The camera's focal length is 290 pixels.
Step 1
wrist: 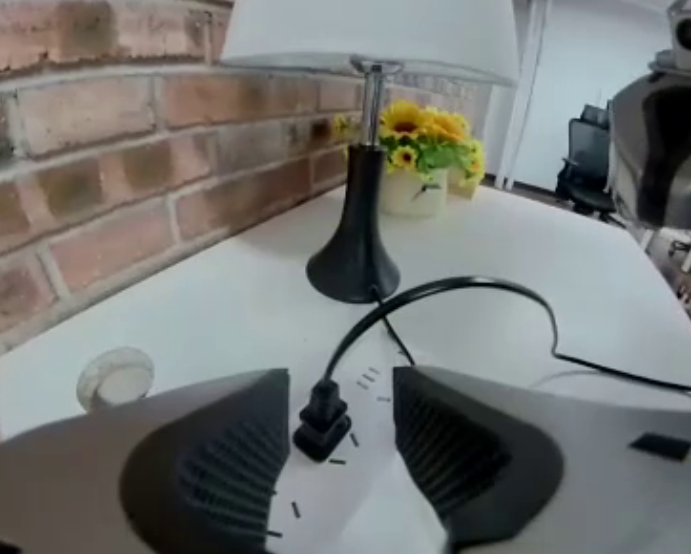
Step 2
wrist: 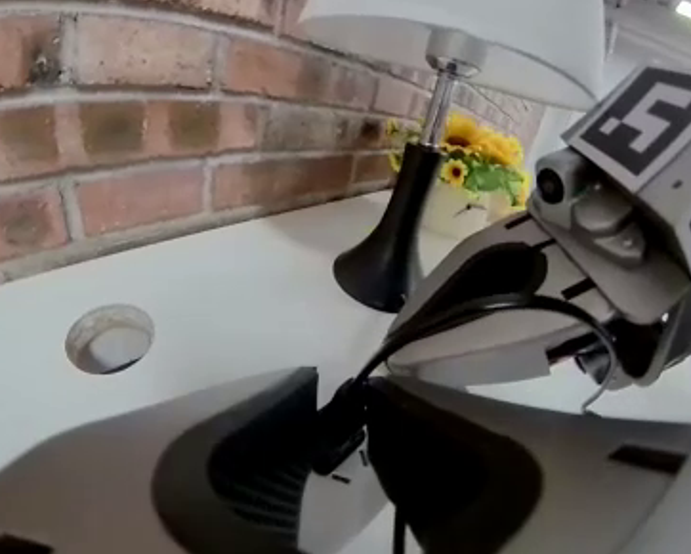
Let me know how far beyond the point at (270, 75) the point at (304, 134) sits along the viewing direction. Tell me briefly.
Depth difference is 80 mm.
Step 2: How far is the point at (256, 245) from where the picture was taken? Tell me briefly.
About 277 mm from the camera.
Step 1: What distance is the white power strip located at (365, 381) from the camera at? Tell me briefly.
The white power strip located at (365, 381) sits about 193 mm away.
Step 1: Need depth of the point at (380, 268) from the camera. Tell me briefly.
271 mm from the camera.
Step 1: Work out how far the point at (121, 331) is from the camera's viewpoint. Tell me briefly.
The camera is 198 mm from the point at (121, 331).
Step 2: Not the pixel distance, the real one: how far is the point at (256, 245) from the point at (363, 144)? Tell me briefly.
Roughly 241 mm.
